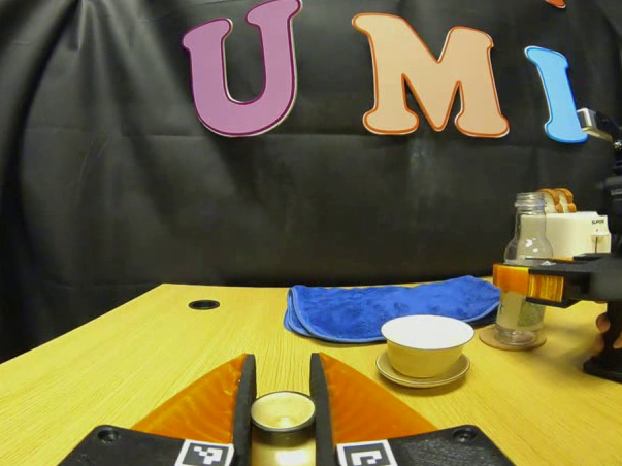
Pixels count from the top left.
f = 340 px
Query: the depth at the point at (125,181)?
Result: About 58.8 centimetres.
Query: Which is at less depth: the point at (429,19) or the point at (187,306)?
Result: The point at (187,306) is the nearer one.
Query: What is the Euclidean distance between the point at (189,428) and the point at (106,43)?
Result: I get 82.5 centimetres.
Query: Going by depth from the camera, is the point at (106,43) the nearer one relative to the point at (480,405)?
Result: no
Query: The point at (69,213) or the point at (189,428), which one's closer?
Result: The point at (189,428) is nearer.
Query: How far do you reckon the point at (187,306) is from the point at (125,181)?
Result: Best guess: 32.3 centimetres.
